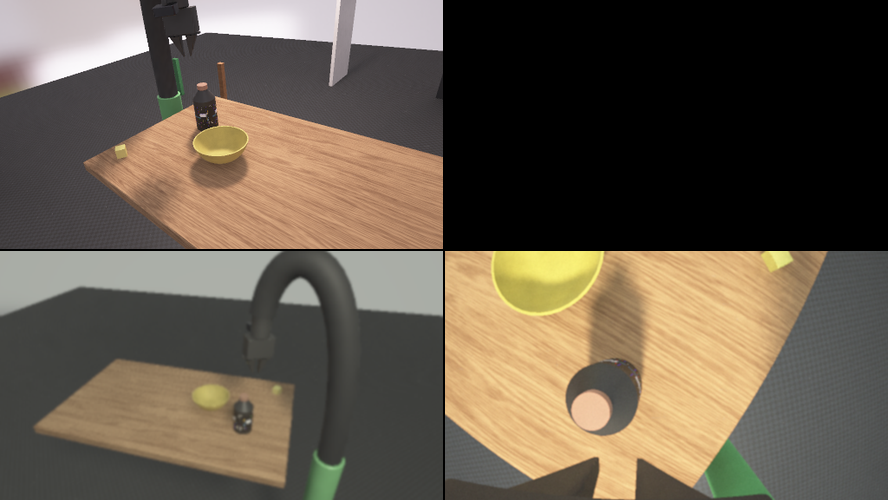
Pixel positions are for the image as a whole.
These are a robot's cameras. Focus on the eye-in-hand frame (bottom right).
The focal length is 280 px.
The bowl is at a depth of 33 cm.
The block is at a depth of 29 cm.
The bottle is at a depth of 21 cm.
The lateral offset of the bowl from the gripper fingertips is 11 cm to the left.
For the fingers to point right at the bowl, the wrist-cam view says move up.
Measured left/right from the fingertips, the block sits 18 cm to the right.
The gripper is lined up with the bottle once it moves 2 cm to the left and 1 cm up.
